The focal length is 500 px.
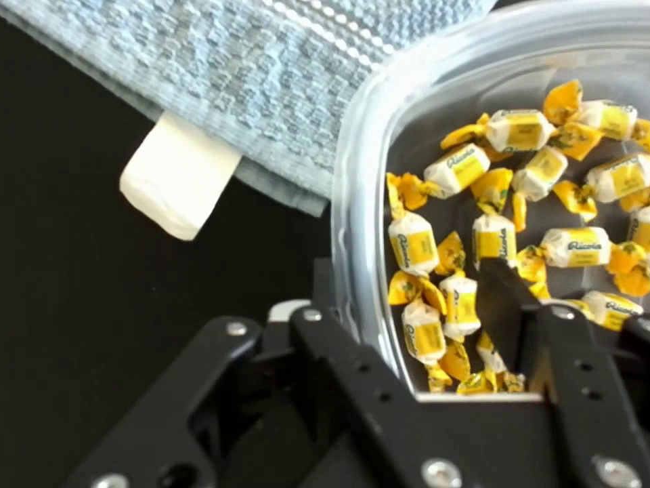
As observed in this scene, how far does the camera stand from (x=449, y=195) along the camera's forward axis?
20.0cm

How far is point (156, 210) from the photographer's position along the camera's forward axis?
0.196 metres

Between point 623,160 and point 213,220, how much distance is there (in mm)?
170

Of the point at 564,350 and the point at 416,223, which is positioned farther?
the point at 416,223

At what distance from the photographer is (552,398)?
0.302ft

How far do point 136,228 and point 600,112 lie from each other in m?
0.191

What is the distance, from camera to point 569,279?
21.7 cm

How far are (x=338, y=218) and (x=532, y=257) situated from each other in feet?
0.311

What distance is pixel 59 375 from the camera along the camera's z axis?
202mm

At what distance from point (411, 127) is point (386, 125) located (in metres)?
0.040

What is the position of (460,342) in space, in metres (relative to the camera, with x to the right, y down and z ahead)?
(0.057, 0.042, 0.211)

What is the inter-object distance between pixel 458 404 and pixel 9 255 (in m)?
0.182

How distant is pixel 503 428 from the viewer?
8.9cm

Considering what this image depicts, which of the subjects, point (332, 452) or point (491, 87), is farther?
point (491, 87)

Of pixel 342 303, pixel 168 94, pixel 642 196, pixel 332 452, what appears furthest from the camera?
pixel 642 196

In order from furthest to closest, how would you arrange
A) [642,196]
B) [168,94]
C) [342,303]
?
[642,196] → [168,94] → [342,303]

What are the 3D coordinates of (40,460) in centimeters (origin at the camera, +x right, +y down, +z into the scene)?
(-11.7, 9.0, 20.4)

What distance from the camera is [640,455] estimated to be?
72 millimetres

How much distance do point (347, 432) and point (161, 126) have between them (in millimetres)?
149

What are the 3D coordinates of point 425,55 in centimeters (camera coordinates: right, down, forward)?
(3.2, -5.9, 15.7)

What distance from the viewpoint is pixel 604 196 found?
0.207m

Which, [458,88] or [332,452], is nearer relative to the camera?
[332,452]

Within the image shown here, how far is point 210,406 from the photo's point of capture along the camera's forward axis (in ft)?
0.310
